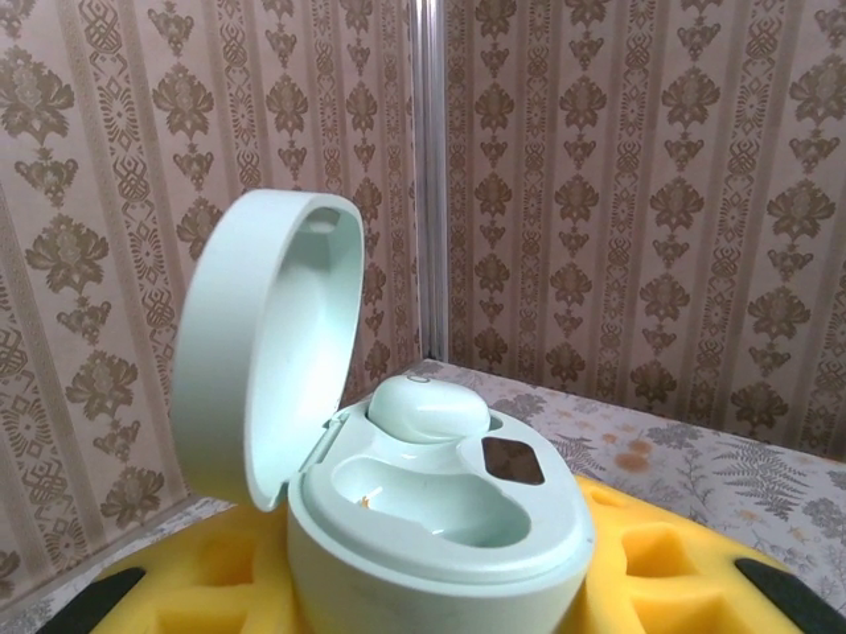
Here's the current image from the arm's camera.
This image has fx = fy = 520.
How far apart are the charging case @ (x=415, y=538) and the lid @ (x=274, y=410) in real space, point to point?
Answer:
Roughly 3.4 centimetres in a straight line.
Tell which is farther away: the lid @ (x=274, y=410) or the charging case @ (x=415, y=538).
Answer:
My answer is the lid.
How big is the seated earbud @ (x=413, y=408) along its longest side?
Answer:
It measures roughly 2.1 centimetres.
